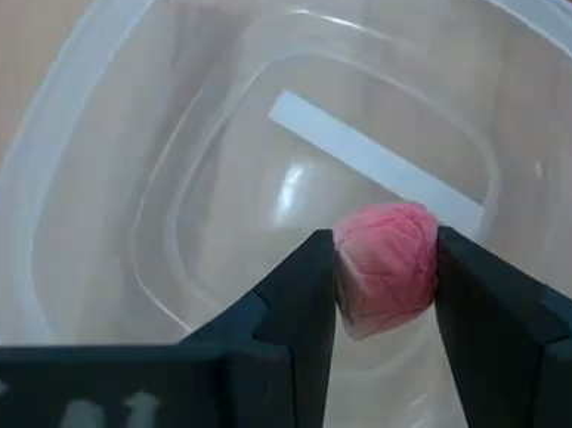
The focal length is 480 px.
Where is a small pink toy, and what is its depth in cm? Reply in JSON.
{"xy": [386, 235], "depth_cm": 10.1}
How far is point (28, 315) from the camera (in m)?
0.183
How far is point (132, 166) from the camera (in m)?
0.181
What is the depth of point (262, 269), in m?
0.175
